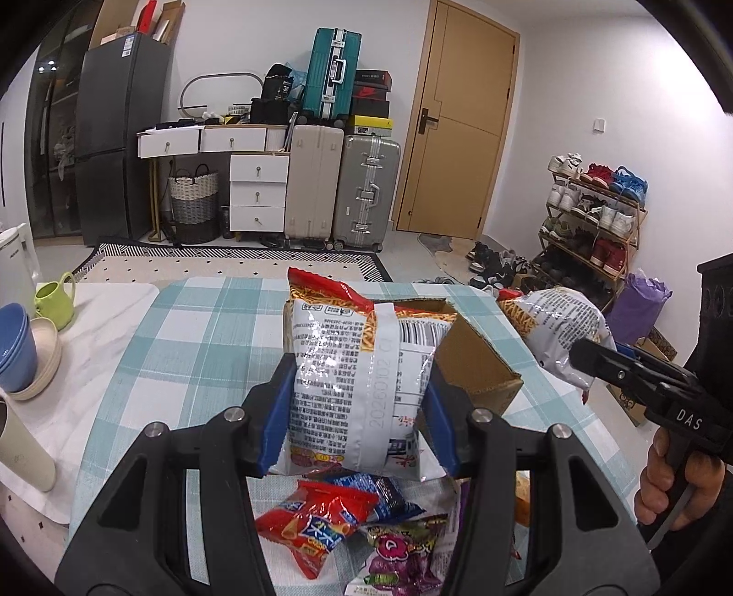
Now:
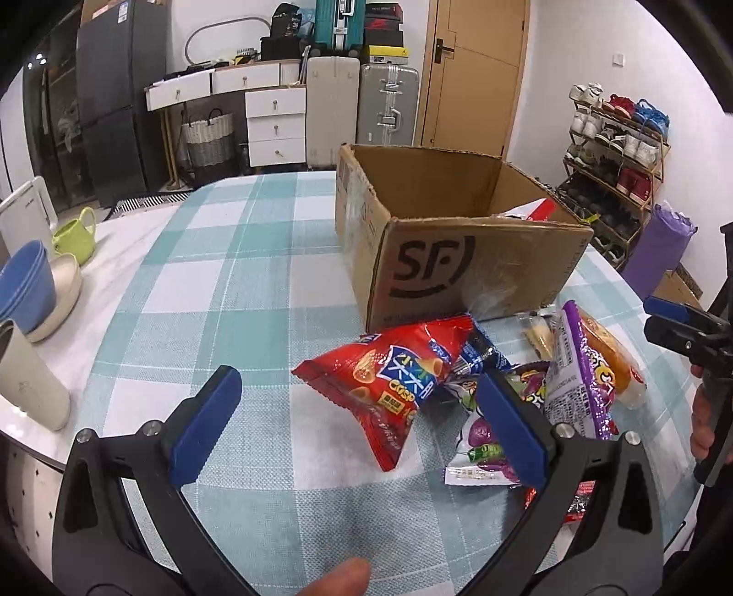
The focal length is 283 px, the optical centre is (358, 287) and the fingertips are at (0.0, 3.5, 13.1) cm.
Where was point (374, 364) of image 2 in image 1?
[297, 527]
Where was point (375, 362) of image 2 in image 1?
[298, 526]
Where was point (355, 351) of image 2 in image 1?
[284, 517]
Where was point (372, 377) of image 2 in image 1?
[295, 535]
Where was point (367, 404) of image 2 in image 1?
[293, 547]
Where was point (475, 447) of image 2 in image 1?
[371, 574]
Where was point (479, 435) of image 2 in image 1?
[377, 566]
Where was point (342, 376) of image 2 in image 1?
[275, 533]
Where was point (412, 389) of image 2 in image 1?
[324, 542]
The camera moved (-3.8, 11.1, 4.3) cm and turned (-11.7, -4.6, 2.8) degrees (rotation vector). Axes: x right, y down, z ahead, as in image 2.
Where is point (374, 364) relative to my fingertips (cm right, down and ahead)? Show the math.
In image 1: (297, 527)
Lens distortion: too large to triangulate
Depth by eye: about 15.7 cm
Right of the camera = (x - centre x) * depth / focal length = (374 - 358) * 15.7 / 283 = 0.9 cm
Down from the camera = (y - centre y) * depth / focal length = (364 - 287) * 15.7 / 283 = 4.3 cm
Offset = (right, down, depth) - fingertips = (0.9, 4.3, 15.7) - (0.0, 3.5, 13.1) = (0.9, 0.8, 2.6) cm
Would the fingertips close on that exact spot? no
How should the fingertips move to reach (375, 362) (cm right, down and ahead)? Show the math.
In image 1: (298, 526)
Lens distortion: too large to triangulate
Depth by eye: about 15.8 cm
Right of the camera = (x - centre x) * depth / focal length = (375 - 358) * 15.8 / 283 = 0.9 cm
Down from the camera = (y - centre y) * depth / focal length = (362 - 287) * 15.8 / 283 = 4.2 cm
Offset = (right, down, depth) - fingertips = (0.9, 4.2, 15.8) - (0.0, 3.5, 13.1) = (0.9, 0.7, 2.7) cm
Would the fingertips close on that exact spot? no
